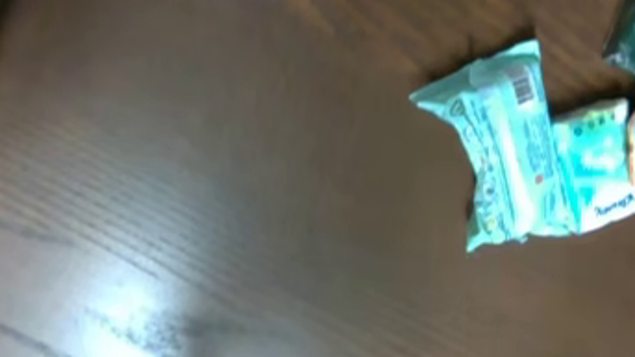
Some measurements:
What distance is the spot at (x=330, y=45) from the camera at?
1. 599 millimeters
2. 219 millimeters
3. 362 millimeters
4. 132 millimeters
3
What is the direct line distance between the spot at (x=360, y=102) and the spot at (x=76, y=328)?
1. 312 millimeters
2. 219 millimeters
2
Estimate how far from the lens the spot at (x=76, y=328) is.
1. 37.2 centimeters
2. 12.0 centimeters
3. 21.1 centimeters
1
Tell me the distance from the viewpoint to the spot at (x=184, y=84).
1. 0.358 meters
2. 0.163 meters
1
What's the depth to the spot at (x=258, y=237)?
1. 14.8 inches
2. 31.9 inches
1
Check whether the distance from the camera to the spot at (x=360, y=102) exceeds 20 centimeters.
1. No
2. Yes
2
